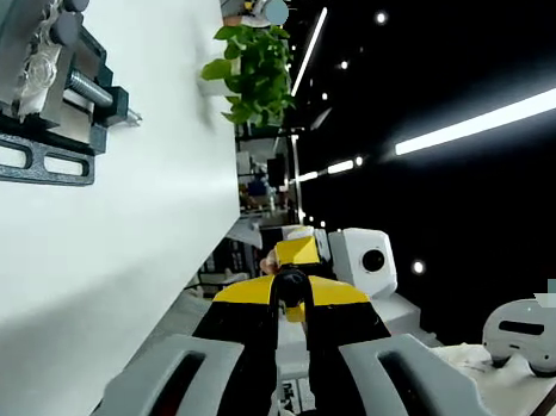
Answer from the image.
**Question:** depth of the spot at pixel (249, 153)
**Answer:** About 5.14 m.

**Question:** Which is closest to the camera between the spot at pixel (327, 177) and the spot at pixel (314, 295)?
**Answer:** The spot at pixel (314, 295).

**Question:** Q: distance between the spot at pixel (327, 177) and the spot at pixel (247, 203)?
**Answer:** About 1.88 m.

**Question:** How far is the spot at pixel (167, 243) away from the spot at pixel (381, 14)?
**Answer:** About 4.30 m.

**Question:** how far away is the spot at pixel (249, 153) from the spot at pixel (314, 295)
**Answer:** About 5.21 m.

**Question:** Which one's further back, the spot at pixel (258, 61) or the spot at pixel (167, 243)?
**Answer:** The spot at pixel (258, 61).

**Question:** Given 2 m, is the spot at pixel (381, 14) nearer the camera than that? True or false?
**Answer:** False.

**Question:** How far back from the lens is the spot at pixel (247, 203)?
**Answer:** About 5.30 m.

